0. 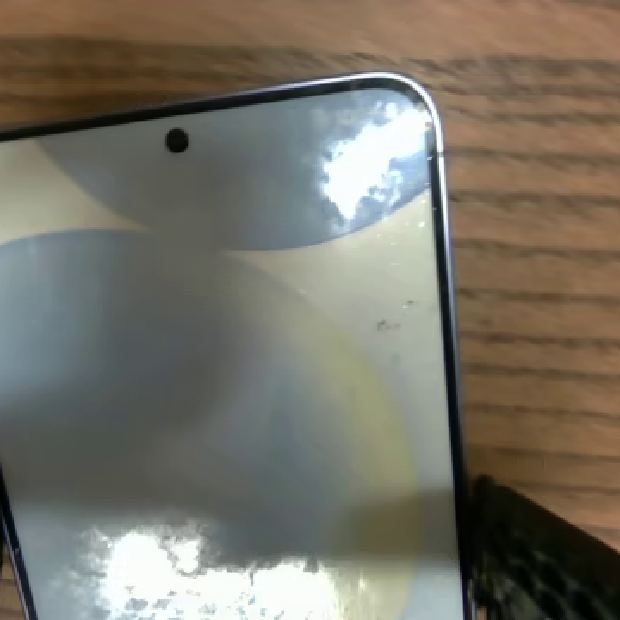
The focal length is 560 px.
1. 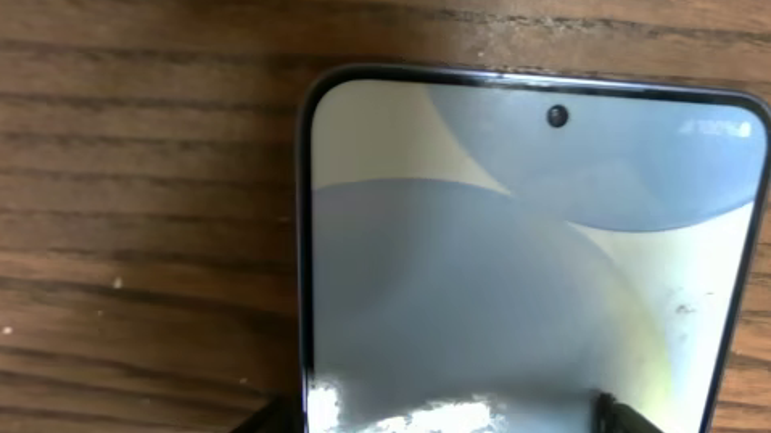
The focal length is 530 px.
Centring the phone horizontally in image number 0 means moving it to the right.
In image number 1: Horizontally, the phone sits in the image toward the right.
